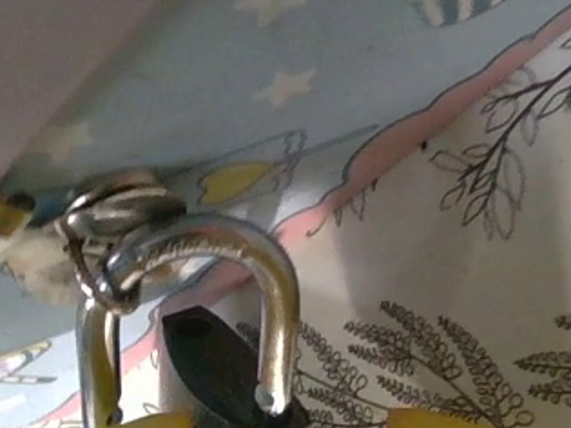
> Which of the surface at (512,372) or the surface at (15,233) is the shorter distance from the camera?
the surface at (15,233)
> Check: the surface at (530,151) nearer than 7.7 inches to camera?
yes
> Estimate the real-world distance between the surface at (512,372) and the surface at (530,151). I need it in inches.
roughly 1.2 inches
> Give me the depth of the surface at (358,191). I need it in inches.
roughly 4.3 inches
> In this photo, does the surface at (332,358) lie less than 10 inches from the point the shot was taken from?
yes
